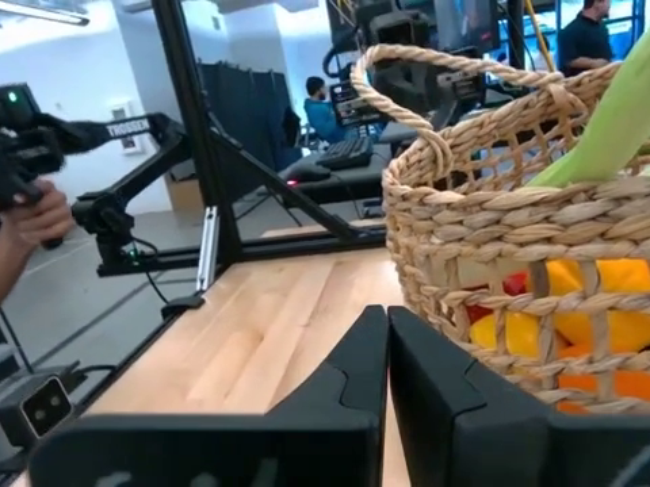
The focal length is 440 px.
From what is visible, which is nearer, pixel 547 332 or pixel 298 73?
pixel 547 332

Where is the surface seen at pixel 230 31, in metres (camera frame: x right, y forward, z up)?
(-0.922, 4.402, 2.089)

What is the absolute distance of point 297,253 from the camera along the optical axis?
0.781 metres

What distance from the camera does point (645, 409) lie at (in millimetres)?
160

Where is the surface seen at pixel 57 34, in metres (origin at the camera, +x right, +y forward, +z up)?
(-2.451, 4.176, 1.922)

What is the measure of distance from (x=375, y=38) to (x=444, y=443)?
0.537m

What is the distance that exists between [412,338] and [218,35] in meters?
4.885

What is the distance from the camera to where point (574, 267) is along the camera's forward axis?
6.67 inches

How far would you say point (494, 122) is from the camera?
0.354m

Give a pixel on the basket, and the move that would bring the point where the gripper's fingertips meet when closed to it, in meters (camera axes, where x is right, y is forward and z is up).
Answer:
(596, 257), offset (0.081, 0.045, 0.014)

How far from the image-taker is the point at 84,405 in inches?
17.98

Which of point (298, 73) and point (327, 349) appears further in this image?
point (298, 73)

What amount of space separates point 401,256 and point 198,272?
0.521 m

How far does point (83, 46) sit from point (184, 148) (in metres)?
4.320

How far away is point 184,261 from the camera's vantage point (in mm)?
835

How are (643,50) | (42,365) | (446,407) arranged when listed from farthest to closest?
(42,365) > (643,50) > (446,407)

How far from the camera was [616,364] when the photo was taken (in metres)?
0.160

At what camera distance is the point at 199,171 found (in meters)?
0.756
